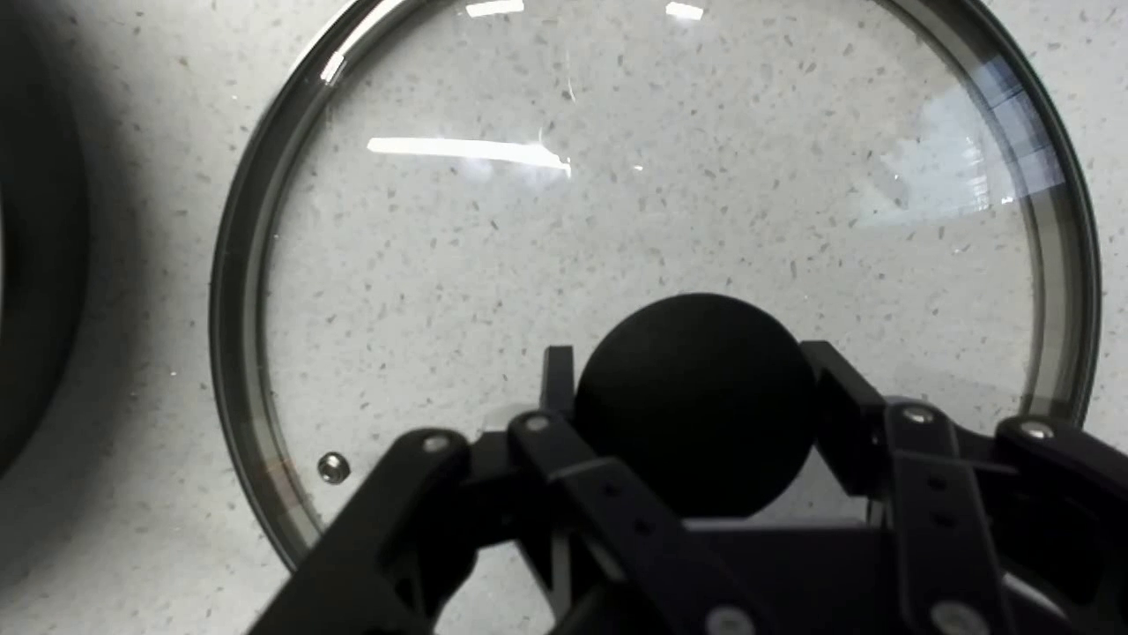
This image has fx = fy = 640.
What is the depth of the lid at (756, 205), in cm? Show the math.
Actual size ~ 27.9 cm
Edges: (213, 303), (1070, 149)
Size in the image = sqrt((1070 - 213)**2 + (303 - 149)**2) = 871 px
Depth = focal length * actual size / size in the image = 640 * 27.9 / 871 = 20.5 cm
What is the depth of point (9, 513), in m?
0.221
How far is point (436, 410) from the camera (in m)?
0.218
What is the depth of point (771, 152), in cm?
20.6
